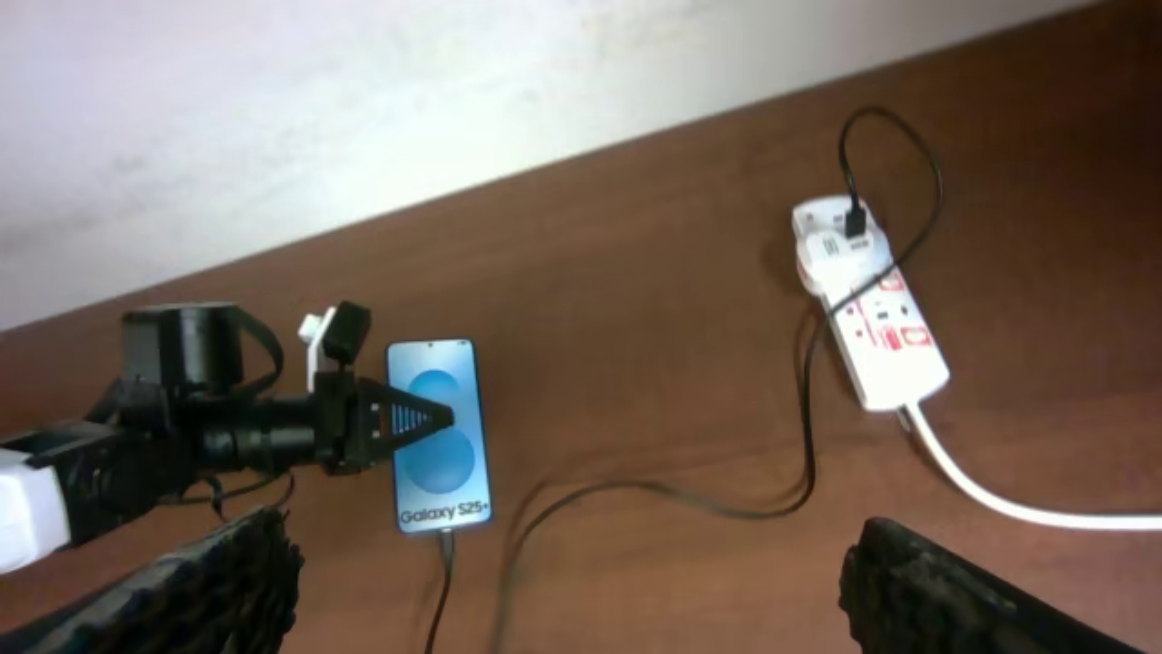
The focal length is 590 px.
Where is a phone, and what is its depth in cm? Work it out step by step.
Position in the image: (442, 464)
Edges: (432, 341), (445, 528)
Span in the image = √((445 - 432)² + (528 - 341)²) = 187 px
Real span ≈ 15.2 cm
Depth = focal length × real span / span in the image = 590 × 15.2 / 187 = 48.0 cm
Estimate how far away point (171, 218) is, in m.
0.725
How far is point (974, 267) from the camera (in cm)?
50.5
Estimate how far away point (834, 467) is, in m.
0.450
